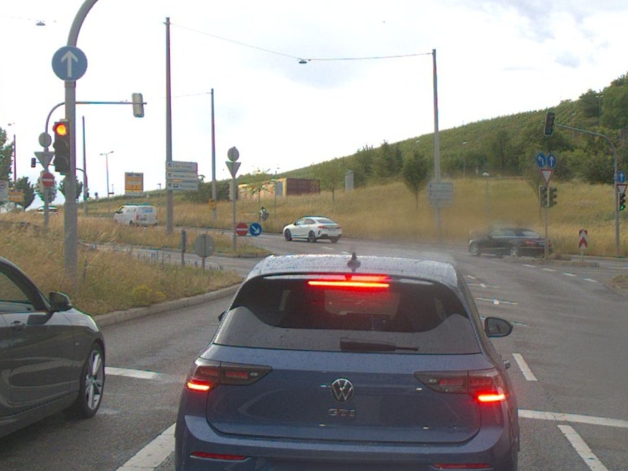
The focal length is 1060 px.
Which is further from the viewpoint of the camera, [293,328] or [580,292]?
[580,292]

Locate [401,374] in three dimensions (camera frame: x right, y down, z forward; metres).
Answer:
(0.40, 0.60, 4.81)

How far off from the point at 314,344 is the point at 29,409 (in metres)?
3.50

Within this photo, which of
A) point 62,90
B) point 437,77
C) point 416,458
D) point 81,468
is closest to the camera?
point 416,458

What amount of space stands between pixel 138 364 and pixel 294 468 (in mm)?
8359

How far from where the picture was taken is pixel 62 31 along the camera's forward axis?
722 inches

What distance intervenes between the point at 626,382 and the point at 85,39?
10668 mm

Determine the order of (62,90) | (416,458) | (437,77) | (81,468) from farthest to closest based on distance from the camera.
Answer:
1. (437,77)
2. (62,90)
3. (81,468)
4. (416,458)

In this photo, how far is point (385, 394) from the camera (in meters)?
4.81

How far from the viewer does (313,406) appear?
4.85 m

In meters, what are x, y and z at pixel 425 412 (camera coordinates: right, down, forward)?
(0.51, 0.77, 4.82)

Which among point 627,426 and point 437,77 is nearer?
point 627,426

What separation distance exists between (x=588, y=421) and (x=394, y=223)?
218 feet

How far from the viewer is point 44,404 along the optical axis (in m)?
7.95

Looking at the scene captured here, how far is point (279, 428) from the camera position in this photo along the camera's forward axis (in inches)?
192

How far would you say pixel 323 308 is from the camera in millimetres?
5040

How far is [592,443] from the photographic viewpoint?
8331 millimetres

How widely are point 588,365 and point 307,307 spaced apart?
9739mm

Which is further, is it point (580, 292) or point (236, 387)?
point (580, 292)

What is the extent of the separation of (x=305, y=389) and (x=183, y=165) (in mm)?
55000

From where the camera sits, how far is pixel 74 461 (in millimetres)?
7407

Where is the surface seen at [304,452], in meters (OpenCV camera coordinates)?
(-0.04, 0.94, 4.80)

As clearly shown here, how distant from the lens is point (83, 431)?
8471 millimetres
